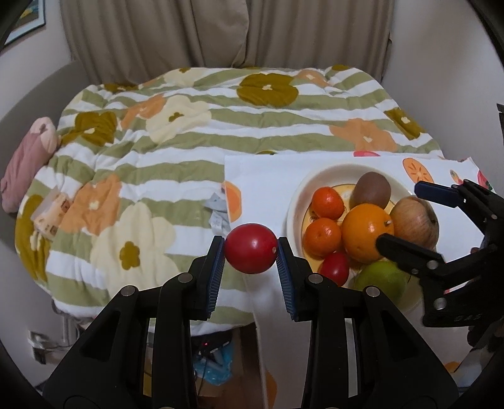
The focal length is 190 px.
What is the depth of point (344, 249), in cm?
17.0
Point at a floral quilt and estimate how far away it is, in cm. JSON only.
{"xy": [139, 162], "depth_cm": 55.8}
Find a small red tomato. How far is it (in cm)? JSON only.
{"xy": [251, 244], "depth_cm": 10.4}
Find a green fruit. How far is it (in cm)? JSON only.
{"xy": [382, 274], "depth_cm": 12.5}
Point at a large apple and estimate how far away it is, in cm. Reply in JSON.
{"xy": [413, 216], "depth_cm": 14.0}
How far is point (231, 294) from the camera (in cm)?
40.2
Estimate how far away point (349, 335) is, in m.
0.13
